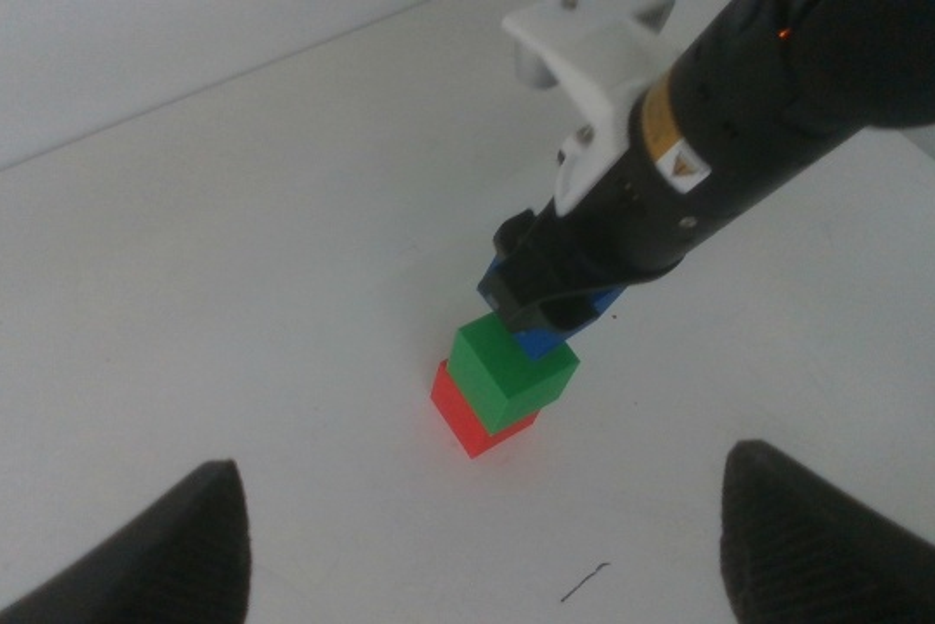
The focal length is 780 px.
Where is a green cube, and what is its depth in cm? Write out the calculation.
Pixel: (511, 383)
Endpoints: (481, 318), (541, 408)
Size in pixels = sqrt((541 - 481)^2 + (408 - 318)^2) = 108 px
Real size: about 6.3 cm
Depth = focal length * real size / size in pixels = 780 * 6.3 / 108 = 45.5 cm
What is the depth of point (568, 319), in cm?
36.6
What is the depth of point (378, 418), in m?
0.505
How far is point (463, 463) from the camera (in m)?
0.496
